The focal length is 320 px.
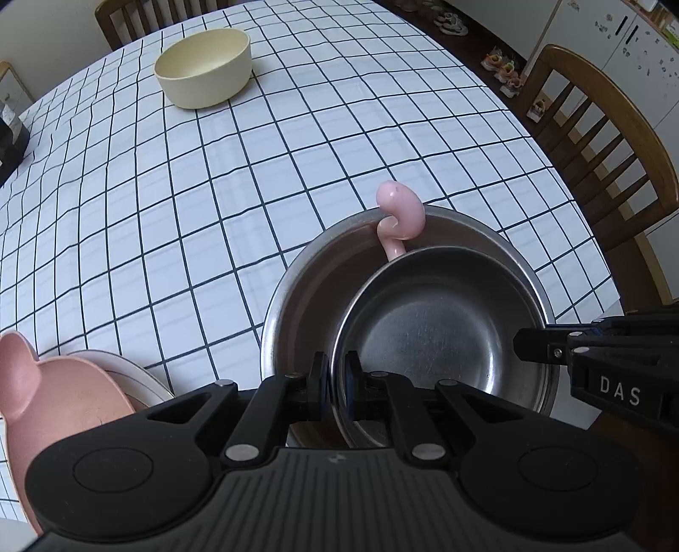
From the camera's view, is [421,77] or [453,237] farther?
[421,77]

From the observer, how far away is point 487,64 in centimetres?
145.2

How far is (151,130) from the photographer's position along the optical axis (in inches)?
11.22

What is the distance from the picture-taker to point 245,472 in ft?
0.171

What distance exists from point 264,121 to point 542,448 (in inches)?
13.11

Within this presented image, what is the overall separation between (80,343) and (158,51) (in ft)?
1.453

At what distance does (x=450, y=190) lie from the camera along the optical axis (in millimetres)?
271

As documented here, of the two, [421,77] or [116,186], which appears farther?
[421,77]

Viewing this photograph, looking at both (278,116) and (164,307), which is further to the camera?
(278,116)

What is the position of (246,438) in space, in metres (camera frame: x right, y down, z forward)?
(-0.020, 0.035, 0.063)

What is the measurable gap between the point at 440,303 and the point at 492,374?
2.14 inches

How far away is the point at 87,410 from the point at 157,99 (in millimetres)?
353

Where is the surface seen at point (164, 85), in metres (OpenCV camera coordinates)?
(-0.179, -0.207, 0.251)

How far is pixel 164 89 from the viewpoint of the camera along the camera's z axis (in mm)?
261

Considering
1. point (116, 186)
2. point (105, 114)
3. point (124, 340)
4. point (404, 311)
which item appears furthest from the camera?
point (105, 114)

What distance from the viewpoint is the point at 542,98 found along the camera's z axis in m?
1.298

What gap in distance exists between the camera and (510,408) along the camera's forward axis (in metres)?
0.073

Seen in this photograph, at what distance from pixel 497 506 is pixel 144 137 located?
397 mm

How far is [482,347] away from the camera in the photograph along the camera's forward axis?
169mm

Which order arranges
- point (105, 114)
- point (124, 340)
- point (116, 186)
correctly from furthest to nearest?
point (105, 114)
point (116, 186)
point (124, 340)

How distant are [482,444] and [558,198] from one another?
334 mm

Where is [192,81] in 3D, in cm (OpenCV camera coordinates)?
(-14.0, -19.8, 24.3)

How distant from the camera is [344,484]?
0.050 meters
